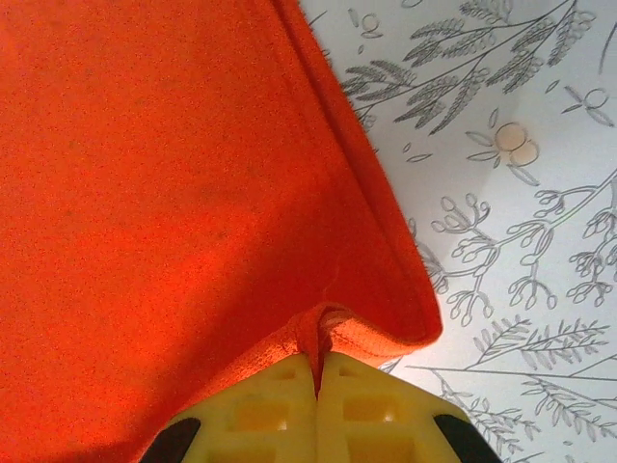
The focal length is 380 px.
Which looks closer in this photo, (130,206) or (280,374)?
(280,374)

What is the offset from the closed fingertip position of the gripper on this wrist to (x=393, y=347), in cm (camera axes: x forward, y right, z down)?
(5.3, 3.1, 1.0)

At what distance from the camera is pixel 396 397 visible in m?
0.070

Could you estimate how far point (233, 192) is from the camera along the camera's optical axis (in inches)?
6.42

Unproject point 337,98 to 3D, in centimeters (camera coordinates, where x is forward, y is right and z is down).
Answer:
(14.7, 1.0, -5.2)

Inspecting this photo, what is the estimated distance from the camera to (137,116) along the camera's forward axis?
0.165 m

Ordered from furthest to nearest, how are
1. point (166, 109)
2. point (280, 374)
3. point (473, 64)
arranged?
1. point (166, 109)
2. point (473, 64)
3. point (280, 374)

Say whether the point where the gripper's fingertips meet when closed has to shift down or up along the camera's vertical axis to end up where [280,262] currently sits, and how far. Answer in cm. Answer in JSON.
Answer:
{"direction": "up", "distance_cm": 2.2}

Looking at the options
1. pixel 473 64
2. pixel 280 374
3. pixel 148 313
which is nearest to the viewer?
pixel 280 374

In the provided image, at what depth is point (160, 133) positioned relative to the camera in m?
0.164

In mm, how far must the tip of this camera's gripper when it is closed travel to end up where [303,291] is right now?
72

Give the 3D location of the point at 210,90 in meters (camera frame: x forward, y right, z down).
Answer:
(0.155, -0.042, -0.058)

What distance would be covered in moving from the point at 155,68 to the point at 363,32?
87 mm

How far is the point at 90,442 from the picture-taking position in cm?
20.5

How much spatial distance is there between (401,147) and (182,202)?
0.098 metres

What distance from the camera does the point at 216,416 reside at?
64mm

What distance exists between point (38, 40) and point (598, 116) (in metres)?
0.228

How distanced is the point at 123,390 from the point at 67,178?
11.1 cm

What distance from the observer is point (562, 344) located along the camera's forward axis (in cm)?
14.9

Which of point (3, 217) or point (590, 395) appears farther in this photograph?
point (3, 217)

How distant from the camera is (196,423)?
6.2cm

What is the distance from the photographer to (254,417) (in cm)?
7.2

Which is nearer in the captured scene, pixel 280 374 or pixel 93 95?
pixel 280 374

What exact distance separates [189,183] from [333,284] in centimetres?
7.7

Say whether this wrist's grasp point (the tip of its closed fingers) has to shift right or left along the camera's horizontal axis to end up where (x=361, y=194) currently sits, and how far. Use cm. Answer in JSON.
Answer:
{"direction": "right", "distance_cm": 1.9}

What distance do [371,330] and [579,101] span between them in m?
0.109

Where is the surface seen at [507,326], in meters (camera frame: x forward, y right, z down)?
(0.152, 0.080, 0.039)
